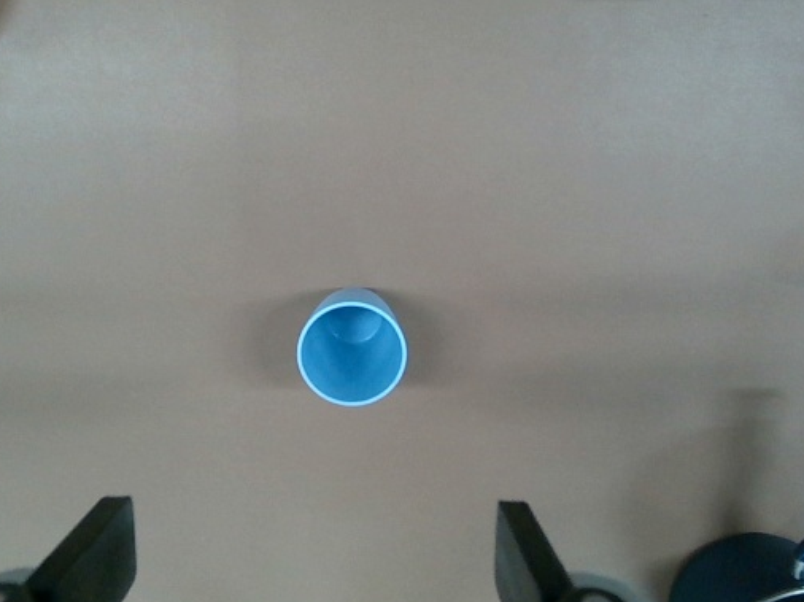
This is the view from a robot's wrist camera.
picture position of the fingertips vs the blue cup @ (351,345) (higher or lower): Lower.
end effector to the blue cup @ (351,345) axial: 37.4 cm.
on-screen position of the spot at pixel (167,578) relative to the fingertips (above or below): Below.
